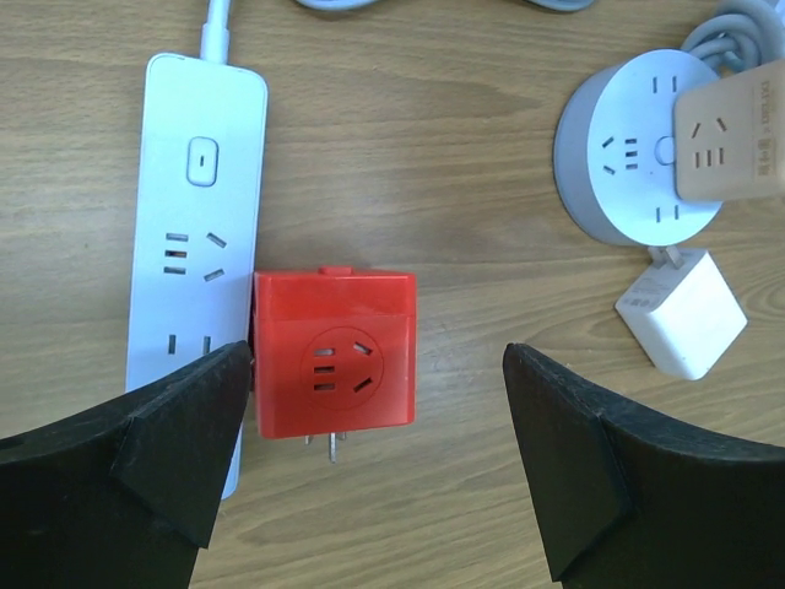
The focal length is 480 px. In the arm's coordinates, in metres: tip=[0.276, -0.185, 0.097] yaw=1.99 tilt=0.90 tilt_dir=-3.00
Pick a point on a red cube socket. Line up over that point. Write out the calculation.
Red cube socket: pixel (334, 328)
Going straight down, the gripper lands at: (356, 343)
Error right in the picture ≈ -0.008 m
Error up in the picture ≈ 0.006 m
Picture right, in the arm's axes = (cos(yaw), sin(yaw)) = (cos(1.99), sin(1.99)) = (-0.407, 0.913)
Picture up, in the arm's axes = (-sin(yaw), cos(yaw)) = (-0.913, -0.407)
Move = error right × picture right + error up × picture up = -0.008 × (-0.407, 0.913) + 0.006 × (-0.913, -0.407) = (-0.002, -0.010) m
New position = tip + move = (0.276, -0.185) + (-0.002, -0.010) = (0.274, -0.195) m
Length of the move = √((-0.002)² + (-0.010)²) = 0.010 m
Lined up before moving (within 0.02 m)? 0.010 < 0.02, so yes
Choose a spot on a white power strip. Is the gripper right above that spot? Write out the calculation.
White power strip: pixel (205, 109)
Going straight down, the gripper lands at: (356, 343)
Error right in the picture ≈ -0.052 m
Error up in the picture ≈ 0.088 m
Picture right, in the arm's axes = (cos(yaw), sin(yaw)) = (cos(1.99), sin(1.99)) = (-0.407, 0.913)
Picture up, in the arm's axes = (-sin(yaw), cos(yaw)) = (-0.913, -0.407)
Move = error right × picture right + error up × picture up = -0.052 × (-0.407, 0.913) + 0.088 × (-0.913, -0.407) = (-0.059, -0.083) m
New position = tip + move = (0.276, -0.185) + (-0.059, -0.083) = (0.217, -0.268) m
Length of the move = √((-0.059)² + (-0.083)²) = 0.102 m
Lined up (within 0.02 m)? 0.102 ≥ 0.02, so no
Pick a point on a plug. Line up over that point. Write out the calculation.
Plug: pixel (729, 119)
Going straight down, the gripper lands at: (356, 343)
Error right in the picture ≈ 0.173 m
Error up in the picture ≈ 0.095 m
Picture right, in the arm's axes = (cos(yaw), sin(yaw)) = (cos(1.99), sin(1.99)) = (-0.407, 0.913)
Picture up, in the arm's axes = (-sin(yaw), cos(yaw)) = (-0.913, -0.407)
Move = error right × picture right + error up × picture up = 0.173 × (-0.407, 0.913) + 0.095 × (-0.913, -0.407) = (-0.157, 0.119) m
New position = tip + move = (0.276, -0.185) + (-0.157, 0.119) = (0.119, -0.066) m
Length of the move = √((-0.157)² + 0.119²) = 0.197 m
Lined up before moving (within 0.02 m)? 0.197 ≥ 0.02, so no
